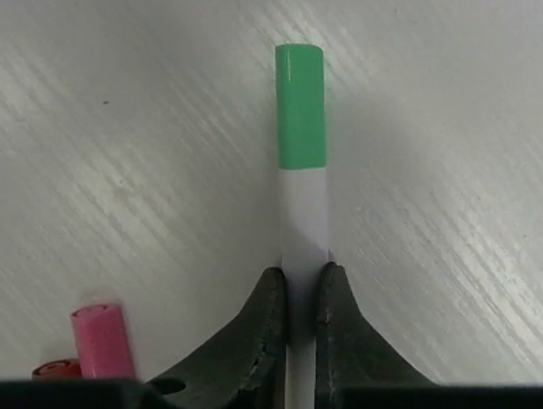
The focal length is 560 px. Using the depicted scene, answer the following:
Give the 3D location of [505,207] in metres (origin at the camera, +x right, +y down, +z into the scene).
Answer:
(0.064, 0.001, 0.146)

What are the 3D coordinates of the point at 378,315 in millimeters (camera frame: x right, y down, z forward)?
(30, 31, 151)

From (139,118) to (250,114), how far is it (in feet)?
0.093

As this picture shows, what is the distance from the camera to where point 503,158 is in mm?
144

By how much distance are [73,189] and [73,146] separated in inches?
0.43

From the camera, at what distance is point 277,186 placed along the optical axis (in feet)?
0.482

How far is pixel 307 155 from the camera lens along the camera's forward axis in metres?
0.139

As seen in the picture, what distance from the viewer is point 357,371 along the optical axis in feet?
0.258

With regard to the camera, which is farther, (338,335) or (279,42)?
(279,42)

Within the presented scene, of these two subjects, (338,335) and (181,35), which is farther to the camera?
(181,35)

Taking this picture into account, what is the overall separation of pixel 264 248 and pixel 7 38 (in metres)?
0.083

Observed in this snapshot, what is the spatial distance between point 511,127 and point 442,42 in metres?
0.029

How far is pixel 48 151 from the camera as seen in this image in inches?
5.81

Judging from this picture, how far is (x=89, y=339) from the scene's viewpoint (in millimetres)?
145

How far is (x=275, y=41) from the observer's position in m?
0.142

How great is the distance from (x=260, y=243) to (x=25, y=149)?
2.54 inches

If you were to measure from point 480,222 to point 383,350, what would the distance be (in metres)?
0.073

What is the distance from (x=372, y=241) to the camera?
148 millimetres

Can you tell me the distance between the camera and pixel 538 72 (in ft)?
0.462

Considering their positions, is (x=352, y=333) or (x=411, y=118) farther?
(x=411, y=118)

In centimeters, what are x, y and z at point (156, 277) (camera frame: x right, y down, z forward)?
(-3.0, 1.9, 15.1)
